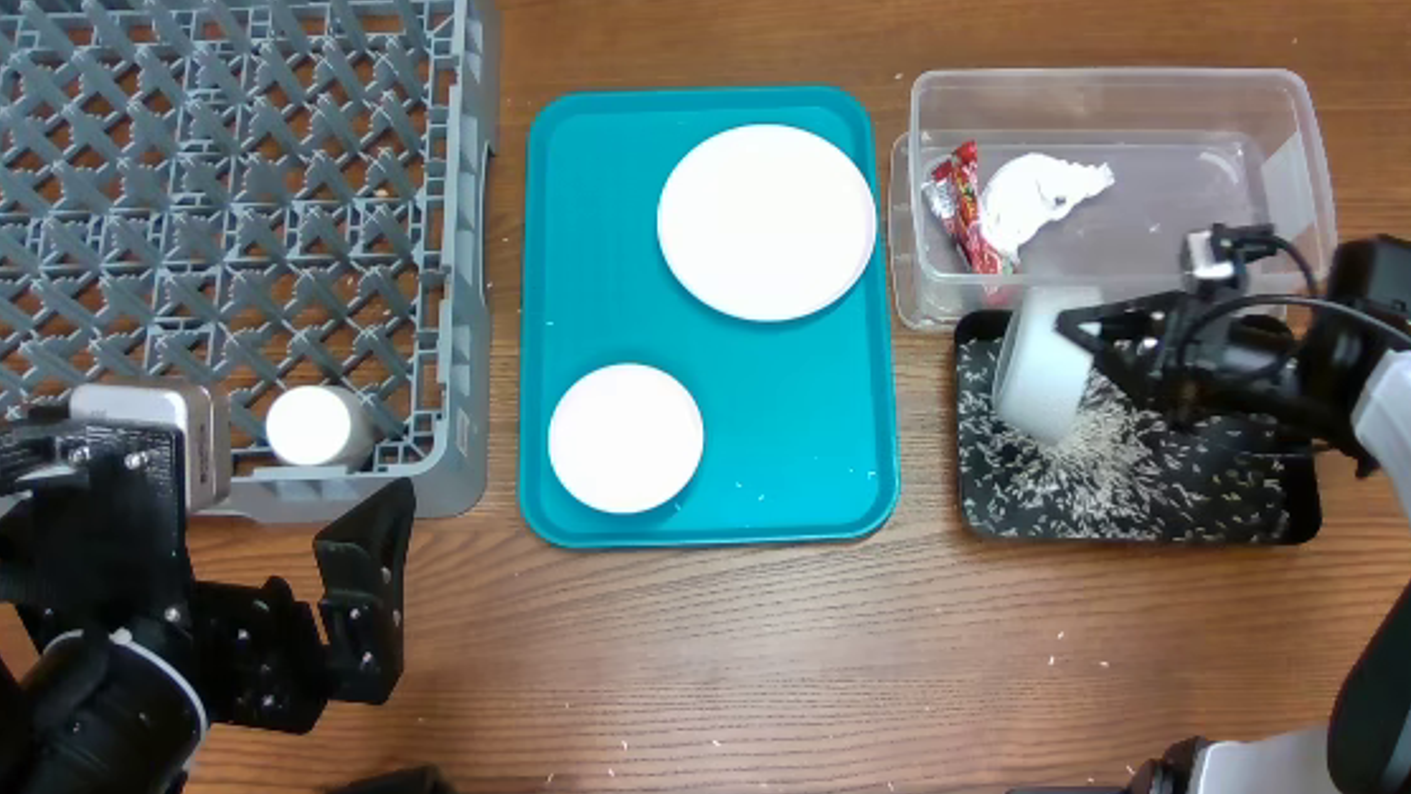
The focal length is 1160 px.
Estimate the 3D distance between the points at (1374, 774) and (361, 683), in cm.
39.2
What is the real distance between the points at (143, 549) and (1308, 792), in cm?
51.9
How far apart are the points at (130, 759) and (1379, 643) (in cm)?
47.4
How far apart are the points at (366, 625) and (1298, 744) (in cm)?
45.7
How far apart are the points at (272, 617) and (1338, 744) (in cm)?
43.2
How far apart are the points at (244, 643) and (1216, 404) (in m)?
0.59
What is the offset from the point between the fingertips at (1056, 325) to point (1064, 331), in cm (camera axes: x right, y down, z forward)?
0.3, 0.4, -0.8
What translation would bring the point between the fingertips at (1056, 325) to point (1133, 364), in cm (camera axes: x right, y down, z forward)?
3.7, 2.6, -4.1
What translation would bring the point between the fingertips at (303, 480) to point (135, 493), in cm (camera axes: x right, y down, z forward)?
-5.5, 0.2, -2.8
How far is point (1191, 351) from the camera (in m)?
0.71
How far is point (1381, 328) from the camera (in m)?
0.62
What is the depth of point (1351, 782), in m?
0.47
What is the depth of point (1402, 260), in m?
0.69
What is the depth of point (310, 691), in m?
0.40
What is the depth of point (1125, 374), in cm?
74.4
